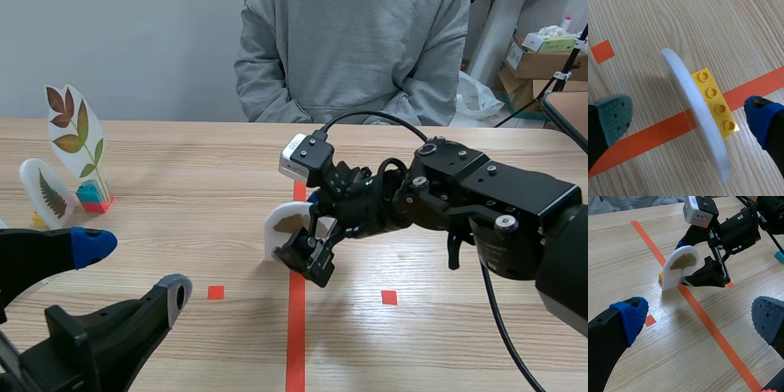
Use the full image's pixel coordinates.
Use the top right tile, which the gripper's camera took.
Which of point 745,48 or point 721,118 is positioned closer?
point 721,118

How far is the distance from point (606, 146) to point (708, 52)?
0.127m

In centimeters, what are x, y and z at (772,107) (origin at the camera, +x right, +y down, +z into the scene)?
(4.8, 0.5, 8.8)

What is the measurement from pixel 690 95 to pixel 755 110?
48mm

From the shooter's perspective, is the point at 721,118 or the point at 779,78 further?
the point at 779,78

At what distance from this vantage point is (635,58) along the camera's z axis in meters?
0.183

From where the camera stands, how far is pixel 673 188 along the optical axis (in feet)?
0.518

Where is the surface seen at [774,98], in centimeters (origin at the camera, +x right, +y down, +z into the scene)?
(9.1, 0.1, 16.4)

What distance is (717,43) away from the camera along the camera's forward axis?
0.179m

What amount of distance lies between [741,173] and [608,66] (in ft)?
0.565

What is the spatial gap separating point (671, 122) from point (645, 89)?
43 millimetres

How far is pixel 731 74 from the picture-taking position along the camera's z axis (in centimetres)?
17.2

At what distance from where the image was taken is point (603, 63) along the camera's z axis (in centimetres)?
18.4

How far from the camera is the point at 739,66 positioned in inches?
6.80

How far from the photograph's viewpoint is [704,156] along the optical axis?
16.0 cm

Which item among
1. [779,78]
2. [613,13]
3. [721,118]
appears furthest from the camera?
[613,13]

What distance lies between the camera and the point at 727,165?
85 millimetres
